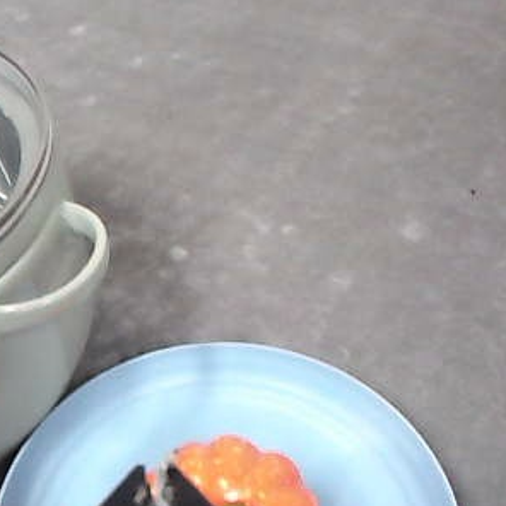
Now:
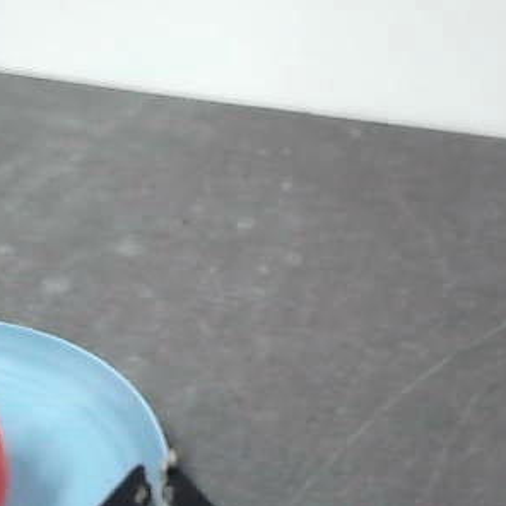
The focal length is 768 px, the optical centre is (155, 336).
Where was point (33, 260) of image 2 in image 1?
[317, 246]
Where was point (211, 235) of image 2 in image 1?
[502, 213]
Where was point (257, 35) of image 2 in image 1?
out of view
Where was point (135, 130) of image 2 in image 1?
[419, 46]
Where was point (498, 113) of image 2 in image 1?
out of view
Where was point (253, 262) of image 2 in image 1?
out of view
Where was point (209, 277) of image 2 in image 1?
[498, 276]
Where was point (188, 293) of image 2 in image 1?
[476, 297]
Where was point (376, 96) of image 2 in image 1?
out of view
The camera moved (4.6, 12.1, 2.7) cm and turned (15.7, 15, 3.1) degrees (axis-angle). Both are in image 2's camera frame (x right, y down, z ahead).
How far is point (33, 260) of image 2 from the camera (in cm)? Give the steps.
Same point in image 1: (317, 246)
Lens distortion: small
With the camera's turn undone = (317, 246) rotated by (-15.7, -15, -3.1) degrees = (113, 456)
Shift in y = 456 - 260 = 196 px
Pixels from centre = 456 - 336 = 120 px
Depth = (focal length · move down - pixels from centre · move ahead) / shift = (768 · 12.1 - 120 · 2.7) / 196 = (9292.8 - 324) / 196 = 8968.8 / 196 = 45.8 cm
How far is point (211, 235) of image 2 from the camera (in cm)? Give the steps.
Same point in image 1: (502, 213)
Lens distortion: small
With the camera's turn undone = (502, 213) rotated by (-15.7, -15, -3.1) degrees = (277, 415)
Shift in y = 415 - 235 = 180 px
Pixels from centre = 415 - 336 = 79 px
Depth = (focal length · move down - pixels from centre · move ahead) / shift = (768 · 12.1 - 79 · 2.7) / 180 = (9292.8 - 213.3) / 180 = 9079.5 / 180 = 50.4 cm
